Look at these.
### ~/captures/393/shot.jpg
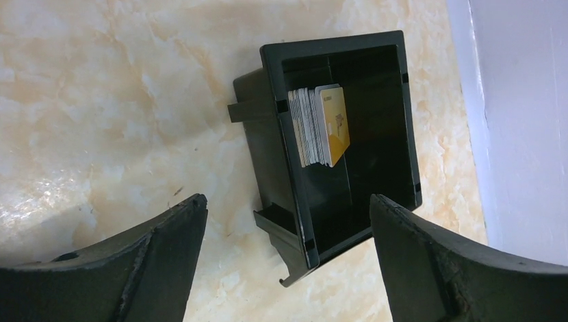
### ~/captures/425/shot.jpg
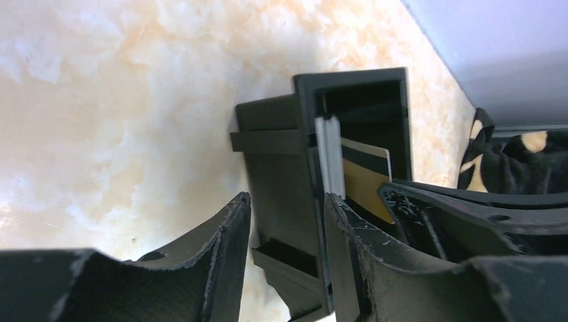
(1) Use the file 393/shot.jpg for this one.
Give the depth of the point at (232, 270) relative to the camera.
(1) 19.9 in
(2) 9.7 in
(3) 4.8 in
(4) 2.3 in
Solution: (2) 9.7 in
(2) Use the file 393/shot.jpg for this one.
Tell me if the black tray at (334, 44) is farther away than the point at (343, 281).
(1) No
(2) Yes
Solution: (1) No
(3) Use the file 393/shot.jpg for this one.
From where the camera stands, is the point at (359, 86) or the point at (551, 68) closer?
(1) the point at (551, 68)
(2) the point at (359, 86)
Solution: (2) the point at (359, 86)
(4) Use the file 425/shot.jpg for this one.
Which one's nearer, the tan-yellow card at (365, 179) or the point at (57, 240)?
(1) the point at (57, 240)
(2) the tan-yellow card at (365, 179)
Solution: (1) the point at (57, 240)
